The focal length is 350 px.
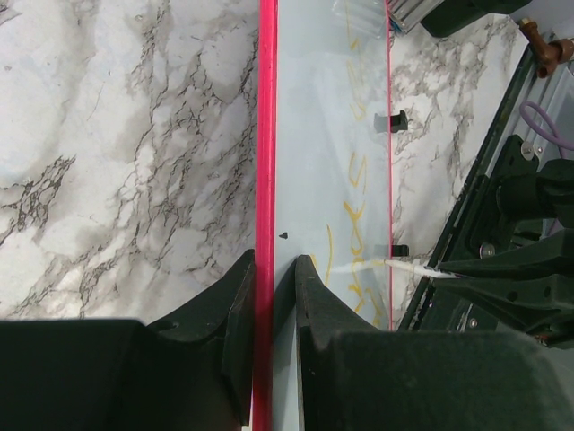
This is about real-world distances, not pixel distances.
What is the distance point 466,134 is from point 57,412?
1.793 ft

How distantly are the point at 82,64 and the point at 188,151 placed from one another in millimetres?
111

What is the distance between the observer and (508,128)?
525 mm

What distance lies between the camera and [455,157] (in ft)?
1.554

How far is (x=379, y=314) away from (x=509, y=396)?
30.7 cm

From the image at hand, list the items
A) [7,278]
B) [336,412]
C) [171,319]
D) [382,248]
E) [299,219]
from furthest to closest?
1. [382,248]
2. [7,278]
3. [299,219]
4. [171,319]
5. [336,412]

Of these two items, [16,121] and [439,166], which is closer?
[16,121]

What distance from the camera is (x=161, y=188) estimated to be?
316 millimetres

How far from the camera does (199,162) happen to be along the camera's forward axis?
331mm

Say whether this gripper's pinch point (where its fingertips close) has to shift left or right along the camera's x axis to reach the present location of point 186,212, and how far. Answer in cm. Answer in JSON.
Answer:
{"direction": "left", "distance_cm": 8.9}

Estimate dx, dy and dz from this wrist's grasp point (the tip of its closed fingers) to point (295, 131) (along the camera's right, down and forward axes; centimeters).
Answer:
(0.9, -5.8, 0.5)

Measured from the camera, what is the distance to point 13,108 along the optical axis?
0.894ft

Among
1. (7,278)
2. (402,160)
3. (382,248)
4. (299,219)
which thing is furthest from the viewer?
(402,160)

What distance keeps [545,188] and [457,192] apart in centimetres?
9.7

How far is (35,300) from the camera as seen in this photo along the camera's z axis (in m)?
0.271

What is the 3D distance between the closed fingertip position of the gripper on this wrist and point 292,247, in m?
0.011

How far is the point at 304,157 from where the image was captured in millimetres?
163

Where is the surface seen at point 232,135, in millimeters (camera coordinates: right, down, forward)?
(-56, -83, 346)

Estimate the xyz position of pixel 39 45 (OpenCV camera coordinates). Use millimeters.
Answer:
(-203, -141, 282)

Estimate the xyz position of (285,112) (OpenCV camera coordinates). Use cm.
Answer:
(-0.2, -4.4, 14.6)

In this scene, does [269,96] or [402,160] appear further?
[402,160]

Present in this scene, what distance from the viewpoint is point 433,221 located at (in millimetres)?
450

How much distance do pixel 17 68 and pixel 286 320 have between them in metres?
0.302

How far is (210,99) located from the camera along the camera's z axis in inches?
13.35

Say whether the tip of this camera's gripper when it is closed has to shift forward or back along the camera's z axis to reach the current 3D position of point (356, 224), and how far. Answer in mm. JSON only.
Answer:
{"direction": "forward", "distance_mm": 98}

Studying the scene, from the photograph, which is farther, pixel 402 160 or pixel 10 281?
pixel 402 160

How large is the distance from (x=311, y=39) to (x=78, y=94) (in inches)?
8.66
